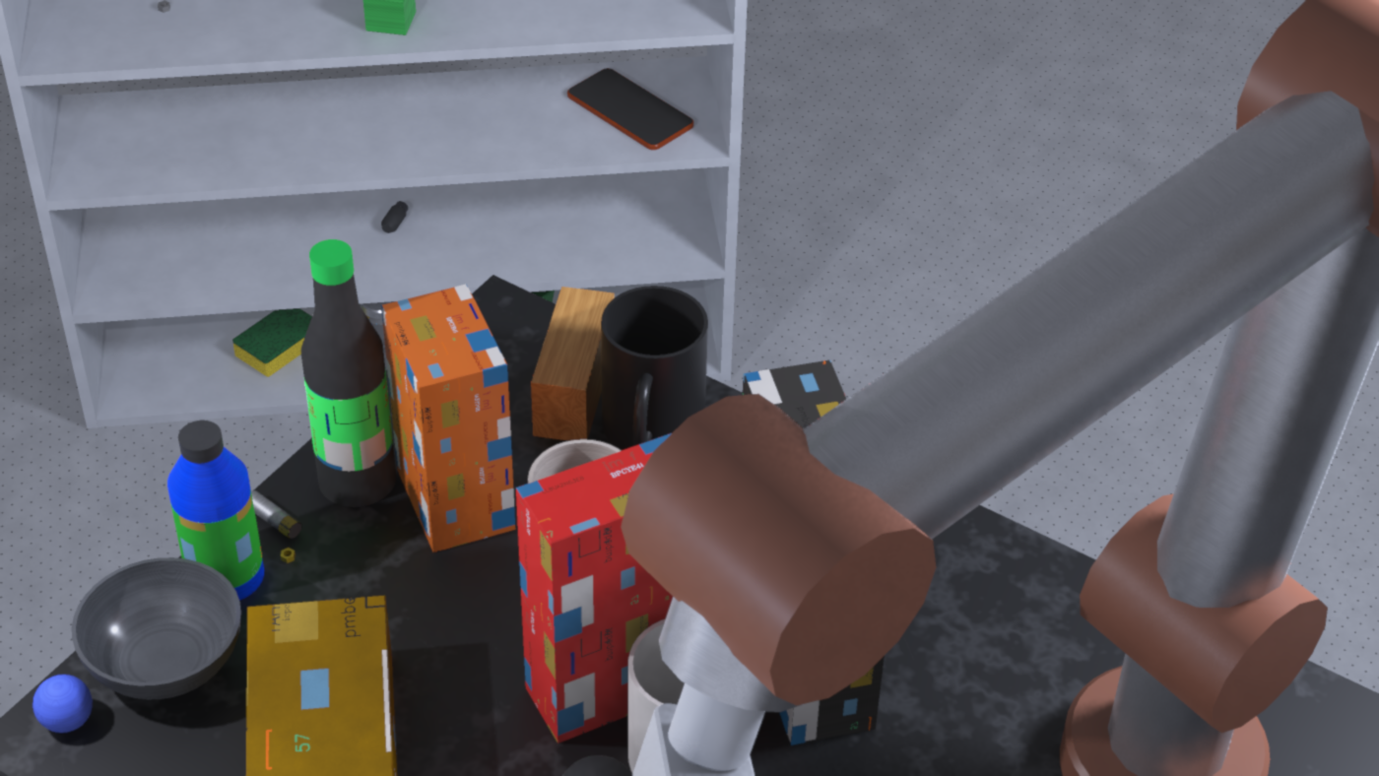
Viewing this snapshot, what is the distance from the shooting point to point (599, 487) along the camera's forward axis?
1.499 m

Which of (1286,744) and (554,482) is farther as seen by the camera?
(1286,744)

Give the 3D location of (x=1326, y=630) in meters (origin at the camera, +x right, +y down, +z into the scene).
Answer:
(0.755, 0.288, 2.737)

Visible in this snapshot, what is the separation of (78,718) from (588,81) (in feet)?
4.691

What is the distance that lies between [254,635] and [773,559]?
62.6 cm

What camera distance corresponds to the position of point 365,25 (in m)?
2.620

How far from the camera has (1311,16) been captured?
123.2 cm

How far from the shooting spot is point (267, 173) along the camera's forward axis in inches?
107.24

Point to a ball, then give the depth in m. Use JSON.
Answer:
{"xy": [62, 703], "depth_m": 1.584}

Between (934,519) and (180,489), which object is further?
(180,489)

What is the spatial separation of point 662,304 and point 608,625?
338mm

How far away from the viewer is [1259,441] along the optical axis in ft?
4.417

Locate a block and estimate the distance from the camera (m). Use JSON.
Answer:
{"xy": [569, 366], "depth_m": 1.797}

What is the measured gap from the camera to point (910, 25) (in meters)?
3.602

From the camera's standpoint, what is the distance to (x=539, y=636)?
1.564m

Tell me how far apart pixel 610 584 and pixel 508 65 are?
82.38 inches

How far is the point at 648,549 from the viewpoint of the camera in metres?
1.133

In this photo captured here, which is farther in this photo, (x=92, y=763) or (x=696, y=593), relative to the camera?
(x=92, y=763)

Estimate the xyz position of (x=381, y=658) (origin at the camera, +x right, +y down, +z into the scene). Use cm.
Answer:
(-21.1, 18.5, 158.2)
